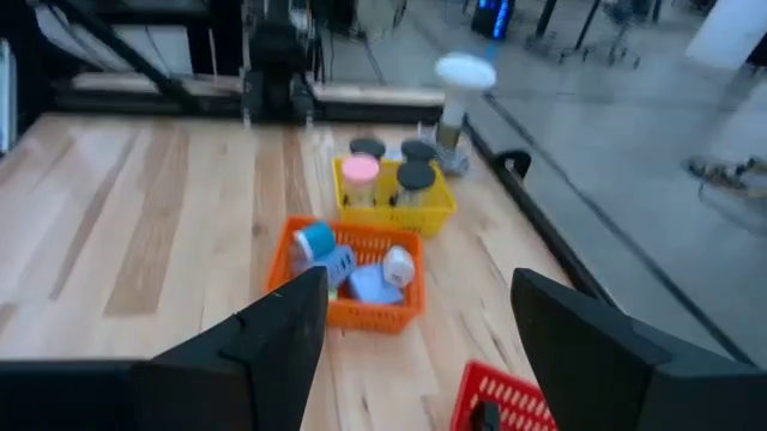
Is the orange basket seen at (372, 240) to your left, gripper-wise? yes
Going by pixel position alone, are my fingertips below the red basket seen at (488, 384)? no
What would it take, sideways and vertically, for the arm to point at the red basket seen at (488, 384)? 7.9 cm to the right and 19.6 cm down
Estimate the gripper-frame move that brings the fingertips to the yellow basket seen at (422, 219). 3.8 cm to the right, 12.1 cm down and 37.2 cm forward
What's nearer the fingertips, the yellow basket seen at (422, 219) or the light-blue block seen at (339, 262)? the light-blue block
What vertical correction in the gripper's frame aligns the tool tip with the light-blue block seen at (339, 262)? 13.2 cm down
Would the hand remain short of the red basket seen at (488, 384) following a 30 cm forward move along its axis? no
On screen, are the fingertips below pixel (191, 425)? no
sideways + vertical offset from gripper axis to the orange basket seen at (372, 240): 2.5 cm to the left and 12.9 cm down
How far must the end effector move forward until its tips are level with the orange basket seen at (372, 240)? about 32.6 cm
